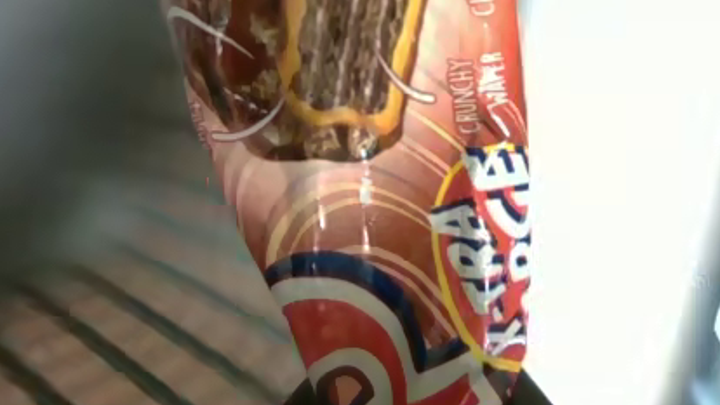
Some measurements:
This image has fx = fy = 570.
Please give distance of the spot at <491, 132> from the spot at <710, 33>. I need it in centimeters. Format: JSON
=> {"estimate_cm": 48}
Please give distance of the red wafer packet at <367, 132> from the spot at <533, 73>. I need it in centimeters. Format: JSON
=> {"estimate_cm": 50}
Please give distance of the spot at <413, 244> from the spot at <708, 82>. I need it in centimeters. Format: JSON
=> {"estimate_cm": 48}
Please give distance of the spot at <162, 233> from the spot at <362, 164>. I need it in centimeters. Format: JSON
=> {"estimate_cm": 33}
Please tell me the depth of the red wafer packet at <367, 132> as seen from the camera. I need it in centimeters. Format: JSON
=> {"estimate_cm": 7}
